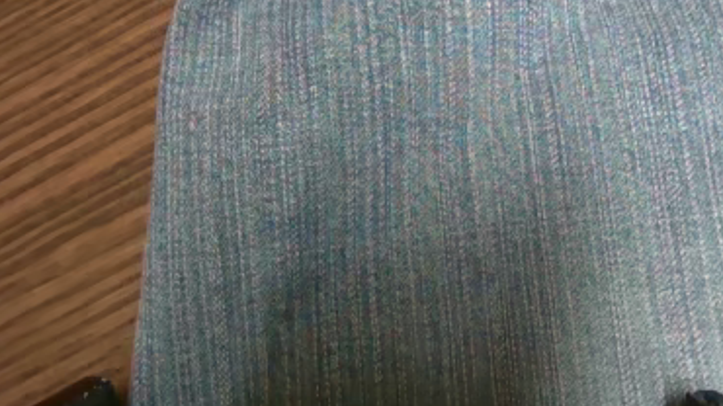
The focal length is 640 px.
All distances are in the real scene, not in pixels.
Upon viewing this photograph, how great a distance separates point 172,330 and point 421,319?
1.59 inches

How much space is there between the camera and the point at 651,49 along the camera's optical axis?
11.2 centimetres

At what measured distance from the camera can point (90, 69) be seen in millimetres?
127

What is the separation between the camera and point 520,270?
0.11 m

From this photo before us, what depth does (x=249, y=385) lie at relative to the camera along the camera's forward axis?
10.4 centimetres

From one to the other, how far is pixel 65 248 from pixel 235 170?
37 millimetres

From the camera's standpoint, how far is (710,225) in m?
0.10

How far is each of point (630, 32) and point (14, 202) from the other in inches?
4.67

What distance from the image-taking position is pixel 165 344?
0.10 meters

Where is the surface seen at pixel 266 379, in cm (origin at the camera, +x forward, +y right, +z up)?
(10.4, -1.5, -2.8)

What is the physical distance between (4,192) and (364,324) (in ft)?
0.24

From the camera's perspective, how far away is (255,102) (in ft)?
0.36

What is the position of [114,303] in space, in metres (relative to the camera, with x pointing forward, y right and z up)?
(0.115, -0.043, -0.018)

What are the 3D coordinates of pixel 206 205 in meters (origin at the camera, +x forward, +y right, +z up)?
(0.108, -0.026, 0.000)

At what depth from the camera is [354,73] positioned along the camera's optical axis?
110 mm

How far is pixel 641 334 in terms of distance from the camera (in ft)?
0.33

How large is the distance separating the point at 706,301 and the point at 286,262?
2.75 inches

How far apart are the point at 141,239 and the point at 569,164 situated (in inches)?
3.05
